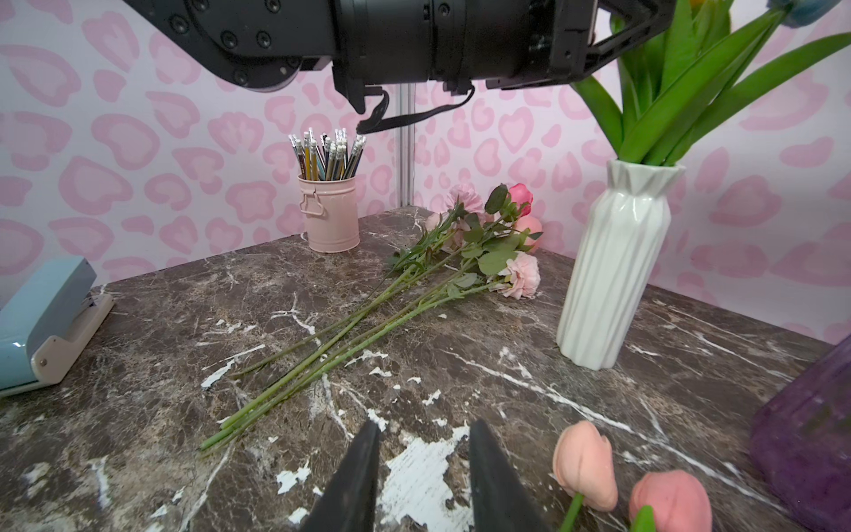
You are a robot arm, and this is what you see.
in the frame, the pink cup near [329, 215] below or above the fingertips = above
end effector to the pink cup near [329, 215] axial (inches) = 16.1
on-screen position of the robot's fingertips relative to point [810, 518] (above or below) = above
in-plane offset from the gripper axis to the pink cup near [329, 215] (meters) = left by 0.155; down by 0.059
